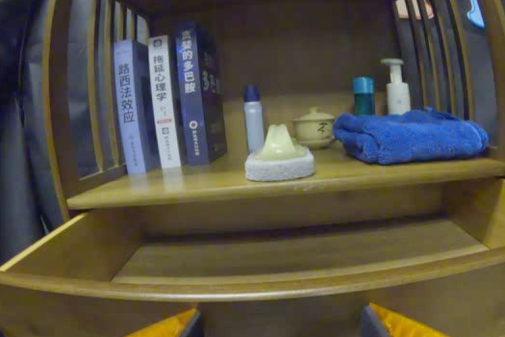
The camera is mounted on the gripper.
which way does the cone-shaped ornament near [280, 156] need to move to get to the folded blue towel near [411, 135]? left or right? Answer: right
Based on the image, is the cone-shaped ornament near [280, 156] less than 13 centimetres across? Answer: yes
